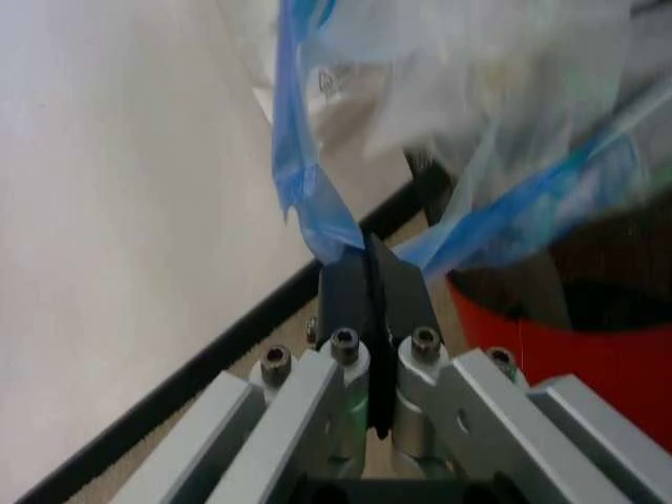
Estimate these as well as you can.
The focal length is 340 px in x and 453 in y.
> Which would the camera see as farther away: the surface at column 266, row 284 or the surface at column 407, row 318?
The surface at column 266, row 284
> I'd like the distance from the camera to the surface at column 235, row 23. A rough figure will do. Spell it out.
Forty-two centimetres
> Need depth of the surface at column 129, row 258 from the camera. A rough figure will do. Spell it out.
Fifty centimetres
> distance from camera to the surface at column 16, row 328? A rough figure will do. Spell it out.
Forty-eight centimetres
